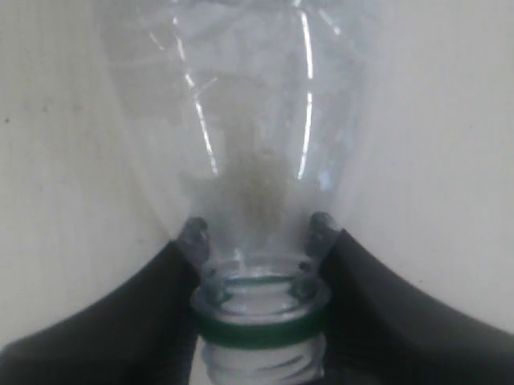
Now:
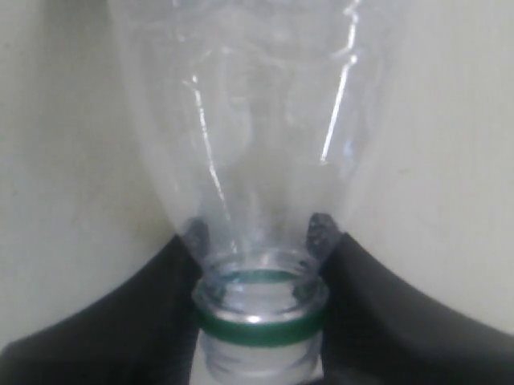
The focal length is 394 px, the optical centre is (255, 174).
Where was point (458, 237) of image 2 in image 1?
out of view
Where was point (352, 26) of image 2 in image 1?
out of view
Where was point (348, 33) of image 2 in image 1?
out of view
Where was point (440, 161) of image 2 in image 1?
out of view
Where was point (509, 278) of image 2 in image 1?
out of view
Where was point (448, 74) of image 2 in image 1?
out of view
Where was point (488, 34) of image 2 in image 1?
out of view
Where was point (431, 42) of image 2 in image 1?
out of view
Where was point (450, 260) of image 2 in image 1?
out of view
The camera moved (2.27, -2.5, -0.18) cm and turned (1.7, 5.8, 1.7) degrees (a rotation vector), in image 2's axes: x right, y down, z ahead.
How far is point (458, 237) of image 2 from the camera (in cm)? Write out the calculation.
Same point in image 1: out of view, so can't triangulate
Depth ≈ 13.4 cm
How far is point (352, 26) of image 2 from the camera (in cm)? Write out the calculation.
Same point in image 1: out of view, so can't triangulate
Depth ≈ 13.0 cm
